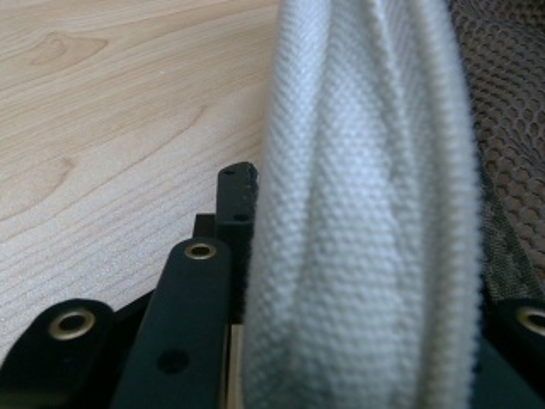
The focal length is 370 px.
the depth at the spot at (17,213)?

12.3 centimetres

Need to know the nearer one: the spot at (174,144) or the spot at (189,38).

The spot at (174,144)

Looking at this photo, what's the depth of the spot at (135,128)?

15.5 centimetres

Report the depth value at the spot at (203,179).

15.0 centimetres

